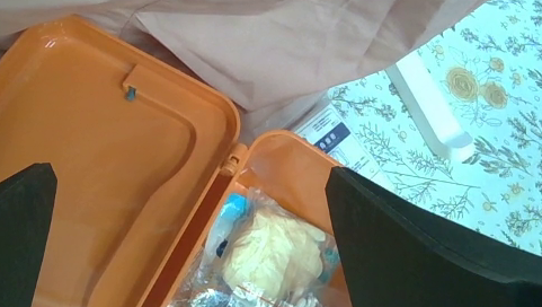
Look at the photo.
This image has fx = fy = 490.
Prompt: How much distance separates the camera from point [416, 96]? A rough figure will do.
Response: 49 cm

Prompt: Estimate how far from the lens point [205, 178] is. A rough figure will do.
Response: 30 cm

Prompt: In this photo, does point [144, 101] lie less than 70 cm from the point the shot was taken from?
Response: yes

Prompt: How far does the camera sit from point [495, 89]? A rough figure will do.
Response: 55 cm

